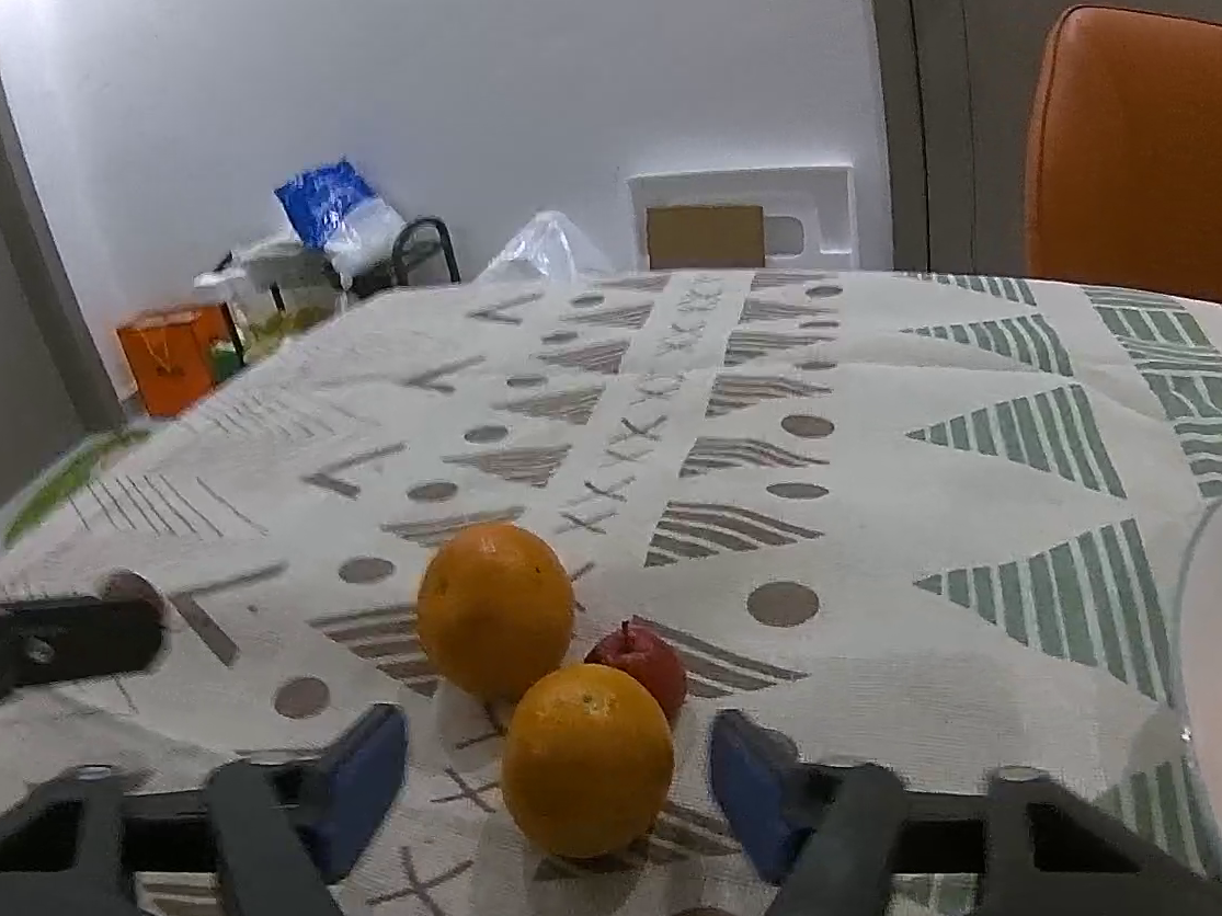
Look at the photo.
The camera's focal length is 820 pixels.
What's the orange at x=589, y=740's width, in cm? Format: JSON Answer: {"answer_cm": 3.3}
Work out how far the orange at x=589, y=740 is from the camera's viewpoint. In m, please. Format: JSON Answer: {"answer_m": 0.152}
